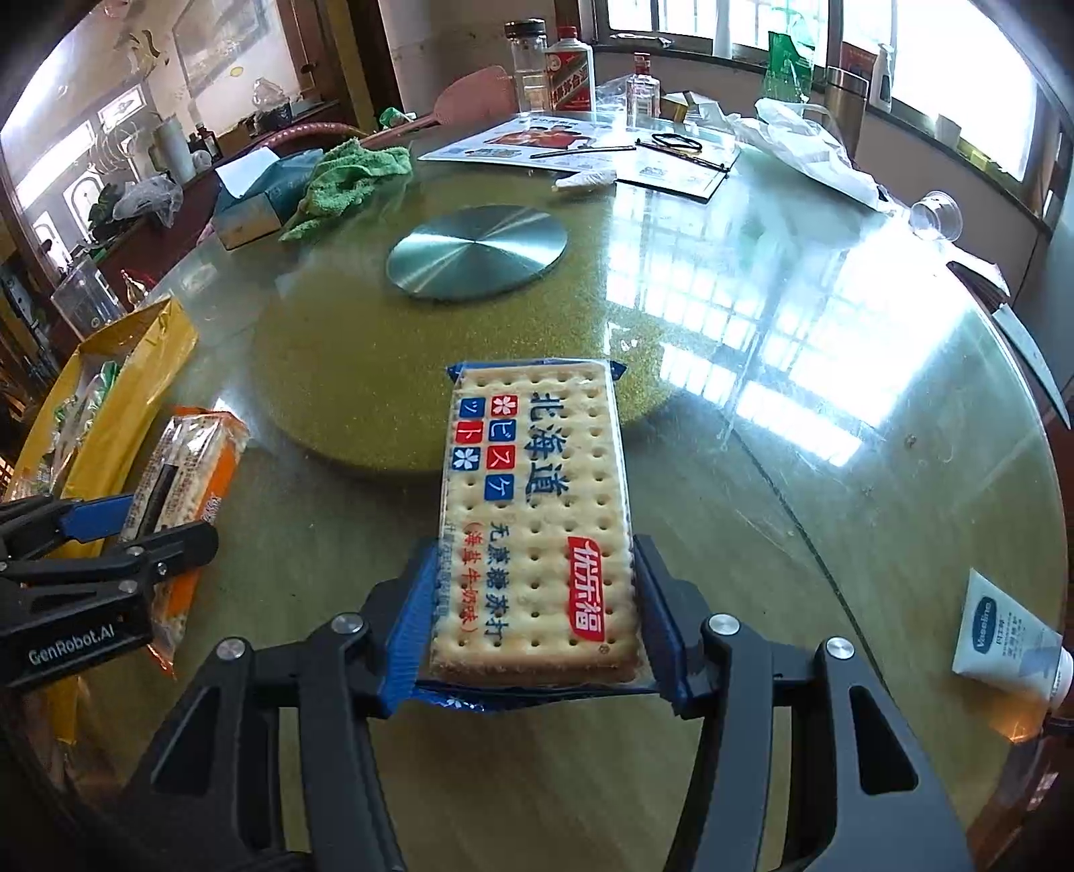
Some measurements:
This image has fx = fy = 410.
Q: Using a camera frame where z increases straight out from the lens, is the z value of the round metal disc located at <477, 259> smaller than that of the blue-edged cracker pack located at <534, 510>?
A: No
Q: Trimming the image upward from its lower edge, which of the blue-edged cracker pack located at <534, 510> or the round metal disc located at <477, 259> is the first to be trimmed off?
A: The blue-edged cracker pack
